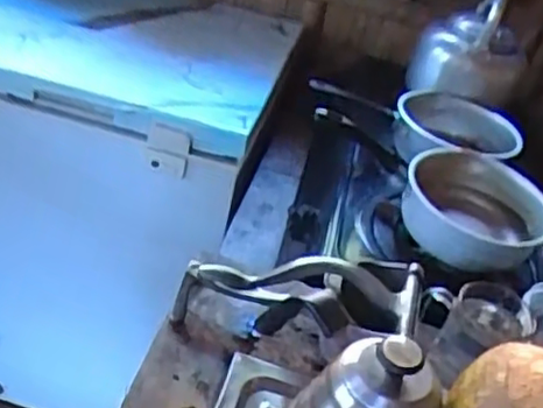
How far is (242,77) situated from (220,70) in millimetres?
43

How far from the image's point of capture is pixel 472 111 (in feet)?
4.053

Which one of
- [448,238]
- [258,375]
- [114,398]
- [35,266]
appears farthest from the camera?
[114,398]

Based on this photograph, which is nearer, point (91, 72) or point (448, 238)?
point (448, 238)

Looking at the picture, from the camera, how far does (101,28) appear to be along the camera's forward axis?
137.0 cm

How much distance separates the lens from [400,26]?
1611 millimetres

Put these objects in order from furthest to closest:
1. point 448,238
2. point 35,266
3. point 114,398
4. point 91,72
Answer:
point 114,398 → point 35,266 → point 91,72 → point 448,238

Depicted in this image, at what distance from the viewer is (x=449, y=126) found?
1282 mm

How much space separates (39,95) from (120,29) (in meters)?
0.224

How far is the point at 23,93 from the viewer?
123.2 cm

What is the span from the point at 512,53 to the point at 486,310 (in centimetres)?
62.3

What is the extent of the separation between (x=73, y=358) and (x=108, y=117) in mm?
616

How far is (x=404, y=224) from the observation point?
101.3cm

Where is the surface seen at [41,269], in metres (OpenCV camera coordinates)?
(-0.458, 0.131, 1.439)

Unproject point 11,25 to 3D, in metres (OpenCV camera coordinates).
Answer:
(-0.475, -0.326, 1.333)

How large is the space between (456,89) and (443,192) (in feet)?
0.978

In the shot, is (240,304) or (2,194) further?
(2,194)

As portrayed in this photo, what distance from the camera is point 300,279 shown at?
2.464ft

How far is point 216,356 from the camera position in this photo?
74.3 centimetres

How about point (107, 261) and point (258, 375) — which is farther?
point (107, 261)

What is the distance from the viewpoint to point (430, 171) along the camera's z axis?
3.439 feet

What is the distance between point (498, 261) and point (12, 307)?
101.0 centimetres

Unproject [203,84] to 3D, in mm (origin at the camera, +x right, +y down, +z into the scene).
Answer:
(-121, -212, 1304)
